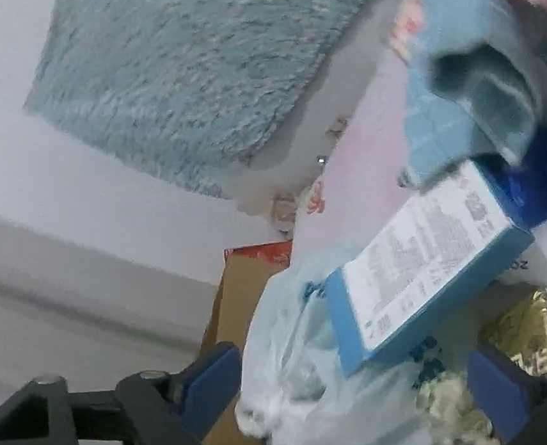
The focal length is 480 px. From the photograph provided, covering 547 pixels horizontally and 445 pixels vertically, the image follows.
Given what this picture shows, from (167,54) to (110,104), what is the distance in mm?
349

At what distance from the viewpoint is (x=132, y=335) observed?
1827mm

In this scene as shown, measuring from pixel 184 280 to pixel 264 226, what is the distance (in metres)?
0.552

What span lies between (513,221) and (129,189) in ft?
6.593

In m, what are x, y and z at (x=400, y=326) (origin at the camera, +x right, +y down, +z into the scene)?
(0.062, 0.052, 0.226)

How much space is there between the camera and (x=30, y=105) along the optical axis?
1977 mm

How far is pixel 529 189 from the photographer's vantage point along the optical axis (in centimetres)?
21.2

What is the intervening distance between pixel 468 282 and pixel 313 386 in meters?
0.125

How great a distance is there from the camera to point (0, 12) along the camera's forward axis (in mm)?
1727

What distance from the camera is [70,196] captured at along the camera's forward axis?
1.869 meters

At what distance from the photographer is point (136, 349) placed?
179.0 centimetres

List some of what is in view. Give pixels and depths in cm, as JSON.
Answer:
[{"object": "gold packet", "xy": [538, 332], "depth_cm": 19.5}]

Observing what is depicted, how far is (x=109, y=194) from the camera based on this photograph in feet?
6.480

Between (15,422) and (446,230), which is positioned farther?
(446,230)

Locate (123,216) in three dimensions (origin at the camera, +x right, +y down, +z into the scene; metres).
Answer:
(-0.632, -0.028, 1.920)

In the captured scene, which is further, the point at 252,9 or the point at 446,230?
the point at 252,9

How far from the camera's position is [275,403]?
30.6 centimetres

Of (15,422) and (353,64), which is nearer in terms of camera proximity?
(15,422)
